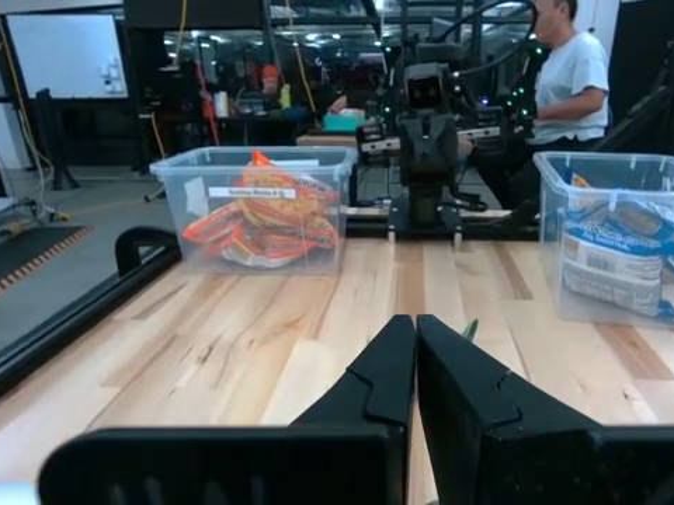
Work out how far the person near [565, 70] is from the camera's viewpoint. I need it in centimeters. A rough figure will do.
Relative to the camera, the person near [565, 70] sits at a depth of 194 cm.
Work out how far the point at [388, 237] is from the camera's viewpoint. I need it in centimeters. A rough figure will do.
Relative to the camera, the point at [388, 237] sits at a depth of 75 cm.
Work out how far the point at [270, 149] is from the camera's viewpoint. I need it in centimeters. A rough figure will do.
Relative to the camera, the point at [270, 149] sits at a depth of 73 cm.
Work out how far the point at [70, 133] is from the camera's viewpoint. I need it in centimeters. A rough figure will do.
Relative to the camera, the point at [70, 133] sits at a depth of 532 cm.
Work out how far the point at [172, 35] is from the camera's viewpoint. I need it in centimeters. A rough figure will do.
Relative to the camera, the point at [172, 35] sits at a depth of 447 cm.
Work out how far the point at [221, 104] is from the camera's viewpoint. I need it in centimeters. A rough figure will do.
Relative to the camera, the point at [221, 104] sits at a depth of 397 cm.
